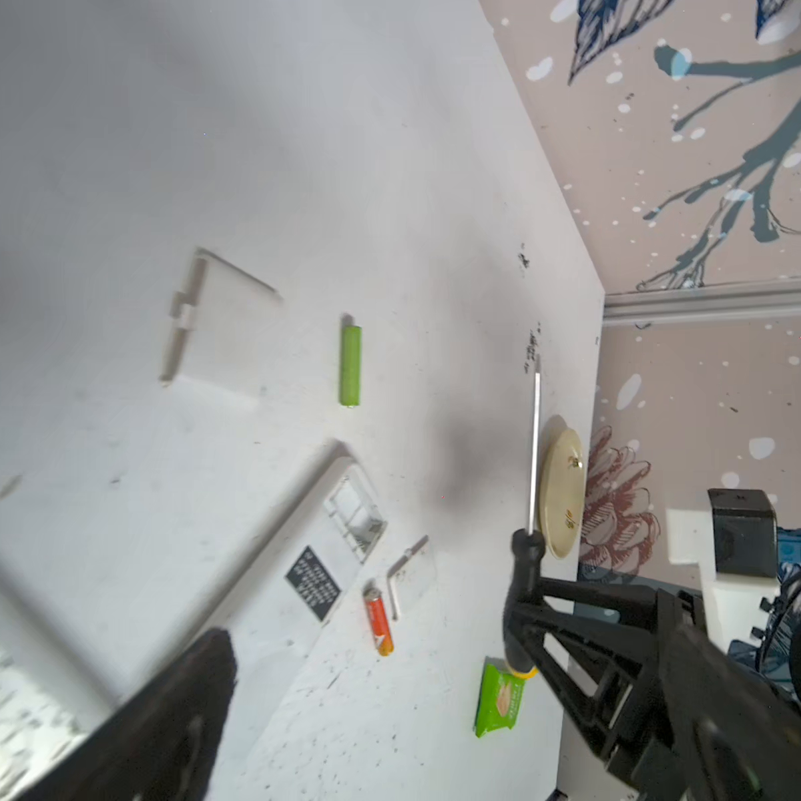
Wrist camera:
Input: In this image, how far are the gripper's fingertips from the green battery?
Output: About 7.3in.
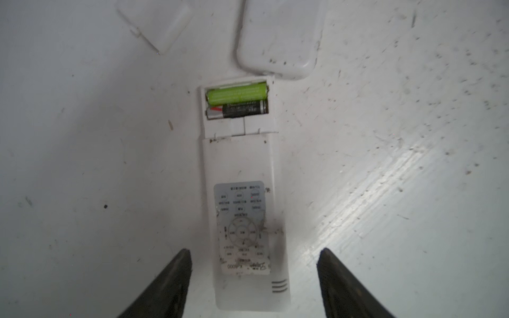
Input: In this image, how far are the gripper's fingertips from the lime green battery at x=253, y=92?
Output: About 3.7in.
